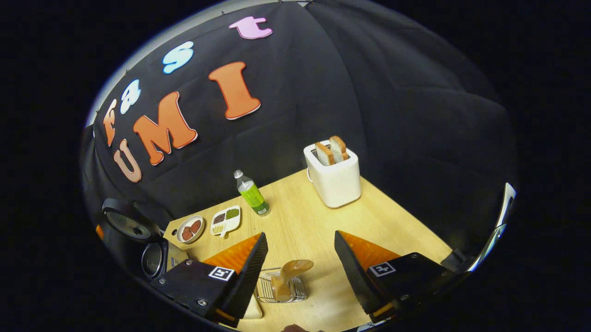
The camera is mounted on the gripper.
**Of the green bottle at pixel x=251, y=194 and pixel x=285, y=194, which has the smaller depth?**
The green bottle at pixel x=251, y=194 is the nearer one.

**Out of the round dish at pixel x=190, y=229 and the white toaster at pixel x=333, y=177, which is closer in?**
Pretty sure it's the white toaster.

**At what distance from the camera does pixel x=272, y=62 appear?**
Estimated at 0.478 m.

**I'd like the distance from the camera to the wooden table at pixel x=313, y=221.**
0.419 m.

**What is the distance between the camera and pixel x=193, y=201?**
Depth: 0.695 m.

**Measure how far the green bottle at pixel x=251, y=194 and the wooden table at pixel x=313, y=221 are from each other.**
About 0.223 m, straight-line.

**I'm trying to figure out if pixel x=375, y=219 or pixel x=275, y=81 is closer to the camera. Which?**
Pixel x=375, y=219 is the nearer one.

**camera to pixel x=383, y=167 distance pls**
Maybe 0.736 m.

